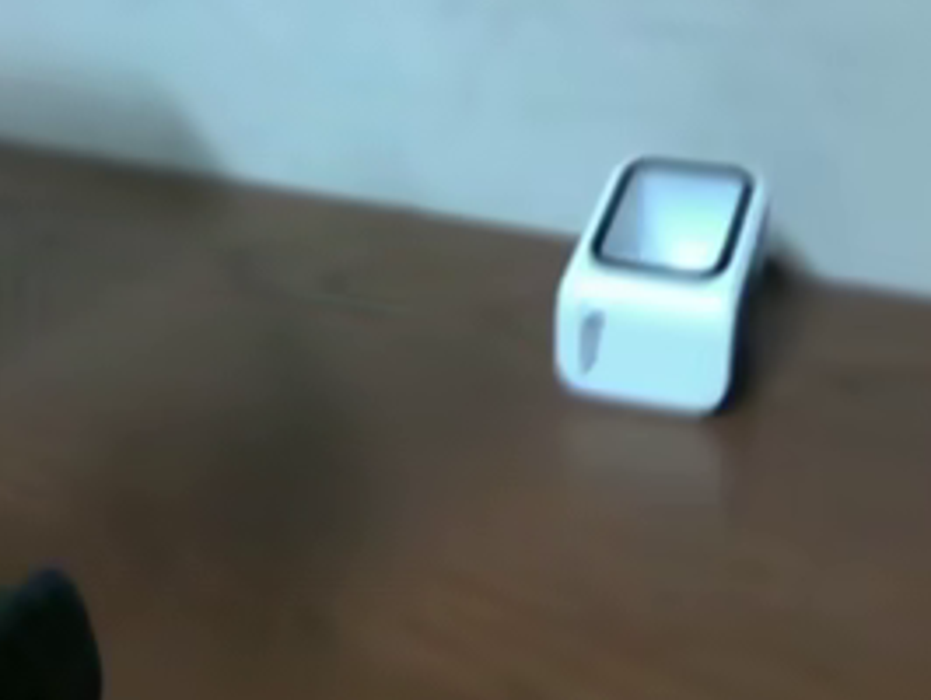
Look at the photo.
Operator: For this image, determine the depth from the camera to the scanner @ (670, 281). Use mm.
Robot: Around 548 millimetres.
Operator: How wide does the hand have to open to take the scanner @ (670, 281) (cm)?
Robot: Roughly 9.1 centimetres.
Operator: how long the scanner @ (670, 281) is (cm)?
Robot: I'd guess 13.2 centimetres.
